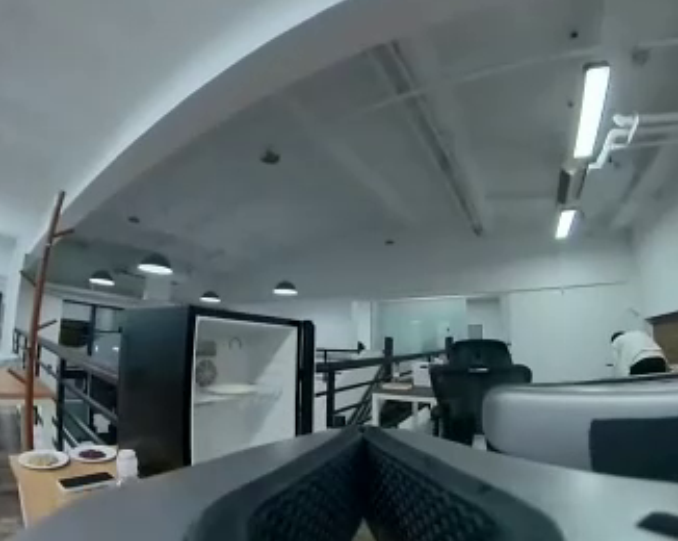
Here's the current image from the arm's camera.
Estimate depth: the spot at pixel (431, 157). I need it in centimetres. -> About 348.2 centimetres.
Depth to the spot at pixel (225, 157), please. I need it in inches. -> About 137.4 inches.
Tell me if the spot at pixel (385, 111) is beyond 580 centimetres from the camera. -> No.
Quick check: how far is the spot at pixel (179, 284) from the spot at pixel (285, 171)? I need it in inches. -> About 140.4 inches.
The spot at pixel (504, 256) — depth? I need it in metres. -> About 5.298 metres.
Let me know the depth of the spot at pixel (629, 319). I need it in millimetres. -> About 4191 millimetres.
